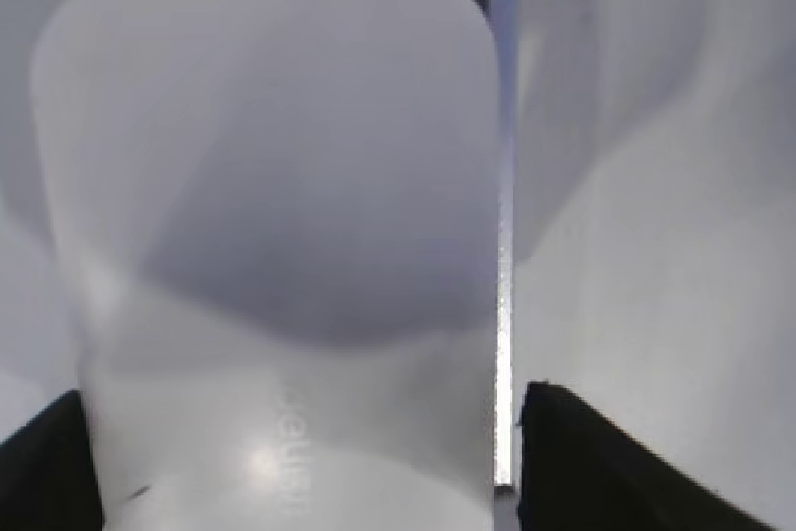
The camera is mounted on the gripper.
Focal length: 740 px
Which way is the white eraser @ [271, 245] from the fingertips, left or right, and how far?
left 0.5 centimeters

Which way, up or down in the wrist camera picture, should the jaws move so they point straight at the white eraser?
up

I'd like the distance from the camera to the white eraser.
roughly 10.0 centimeters

